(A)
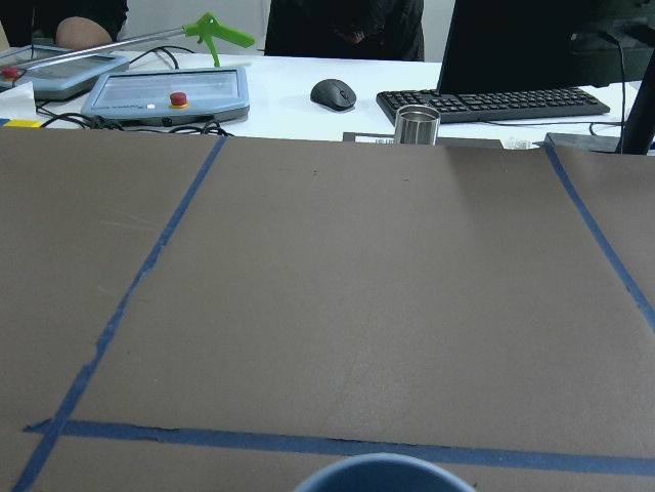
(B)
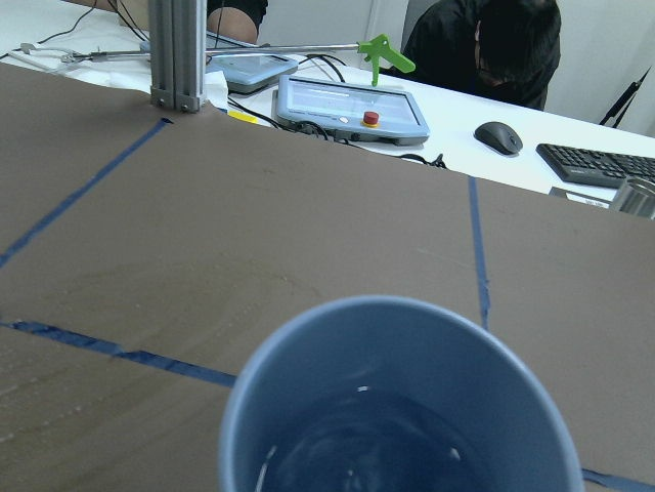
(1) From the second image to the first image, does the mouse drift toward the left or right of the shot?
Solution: Left.
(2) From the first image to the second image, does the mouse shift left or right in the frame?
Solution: Right.
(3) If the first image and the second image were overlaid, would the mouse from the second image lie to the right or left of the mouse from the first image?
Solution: Right.
